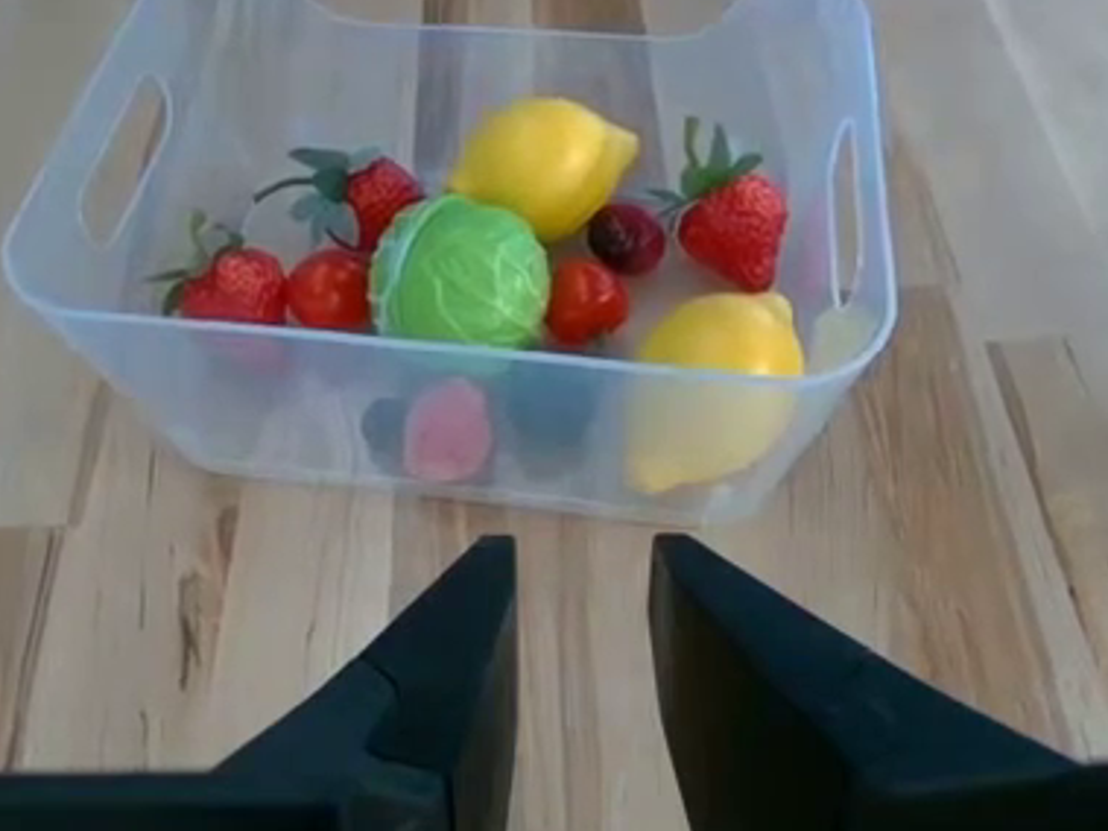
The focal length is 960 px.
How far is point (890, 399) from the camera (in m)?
0.278
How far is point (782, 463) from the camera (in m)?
0.231
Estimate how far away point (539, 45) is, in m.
0.305
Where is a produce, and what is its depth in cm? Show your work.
Location: (542, 162)
Opposite edges: (478, 126), (608, 198)
Size in pixels = √((608 − 478)² + (198 − 126)²) = 149 px
Physical size ≈ 4.6 cm
Depth = focal length × physical size / size in pixels = 960 × 4.6 / 149 = 29.6 cm
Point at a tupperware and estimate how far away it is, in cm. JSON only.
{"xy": [270, 74], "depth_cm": 32.4}
